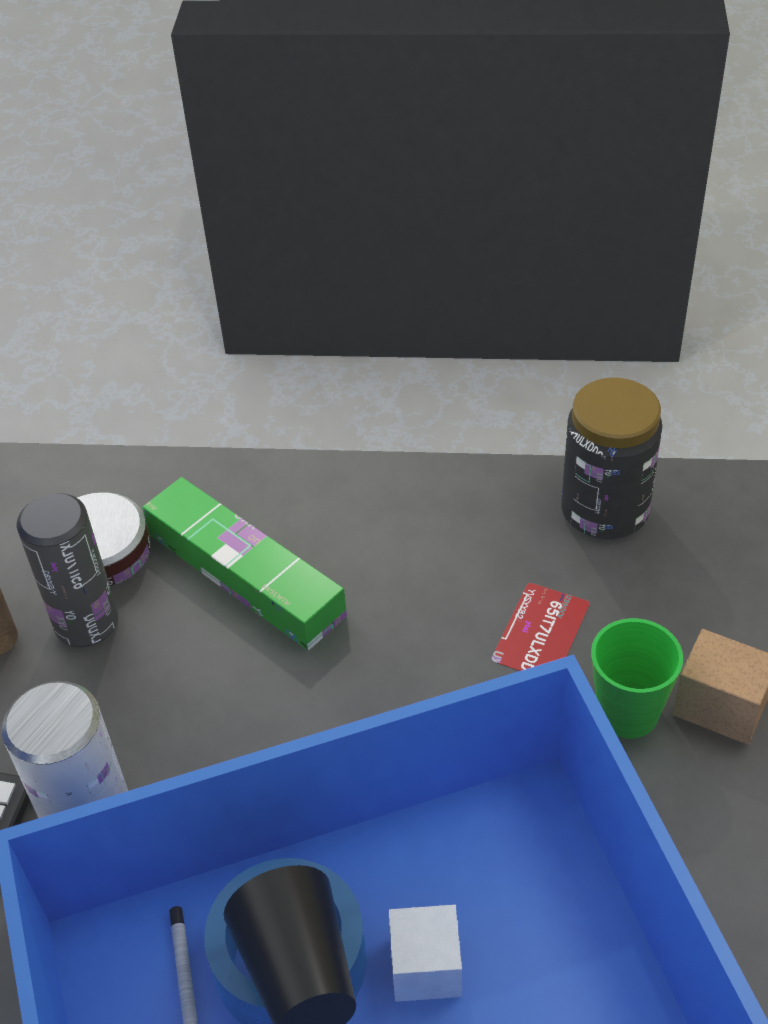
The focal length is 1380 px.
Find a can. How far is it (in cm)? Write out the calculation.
Pixel: (61, 748)
Endpoints: (13, 762), (106, 729)
Apparent span = √((106 - 13)² + (762 - 729)²) = 99 px
Physical span ≈ 6.4 cm
Depth = focal length × physical span / apparent span = 1380 × 6.4 / 99 = 89.2 cm
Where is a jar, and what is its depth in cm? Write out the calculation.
Pixel: (611, 457)
Endpoints: (598, 537), (621, 378)
Apparent span = √((621 - 598)² + (537 - 378)²) = 161 px
Physical span ≈ 13.7 cm
Depth = focal length × physical span / apparent span = 1380 × 13.7 / 161 = 117.4 cm
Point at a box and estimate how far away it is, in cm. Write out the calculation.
Pixel: (723, 686)
Endpoints: (707, 728), (741, 643)
Apparent span = √((741 - 707)² + (728 - 643)²) = 92 px
Physical span ≈ 7.0 cm
Depth = focal length × physical span / apparent span = 1380 × 7.0 / 92 = 105.0 cm
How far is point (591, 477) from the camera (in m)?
1.118
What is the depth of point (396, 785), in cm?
98.0
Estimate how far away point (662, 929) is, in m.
0.892
